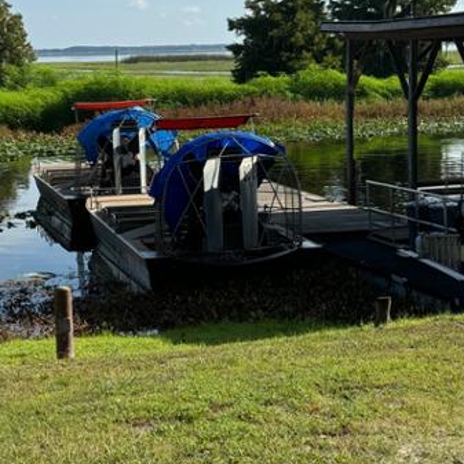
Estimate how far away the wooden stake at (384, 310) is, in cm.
1237.5
